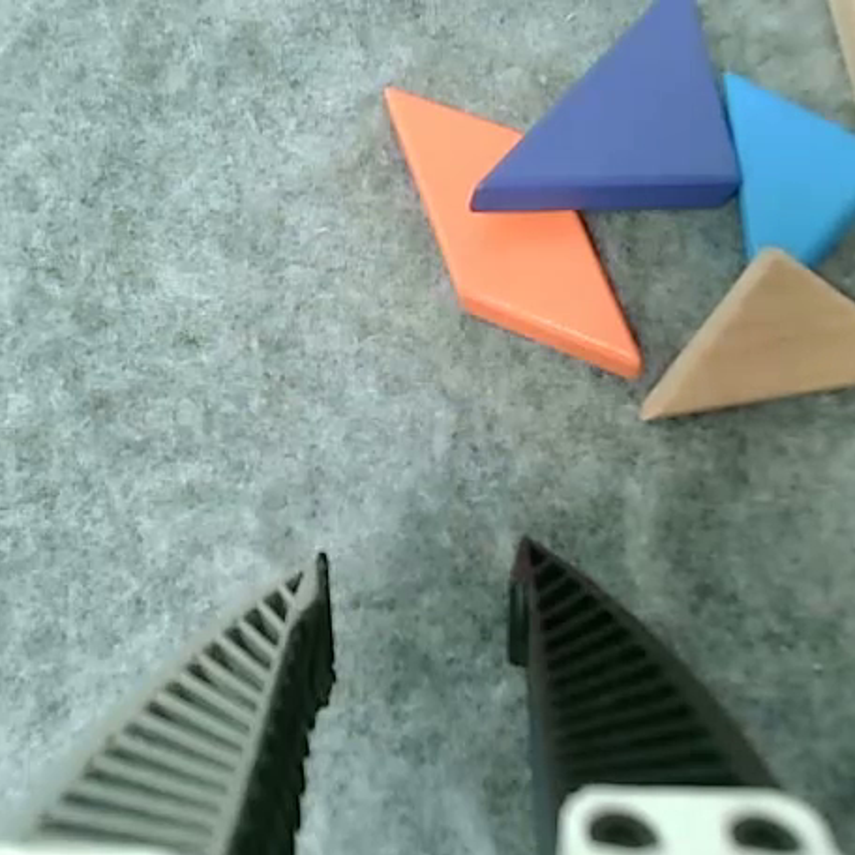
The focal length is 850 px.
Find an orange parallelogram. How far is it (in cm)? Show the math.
Pixel: (512, 265)
Opposite edges: (445, 262), (563, 210)
Apparent span = sqrt((563 - 445)^2 + (262 - 210)^2) = 129 px
Real span: about 2.3 cm
Distance = focal length * real span / apparent span = 850 * 2.3 / 129 = 15.2 cm
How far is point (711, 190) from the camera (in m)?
0.14
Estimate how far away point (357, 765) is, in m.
0.14
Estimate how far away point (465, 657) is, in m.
0.14
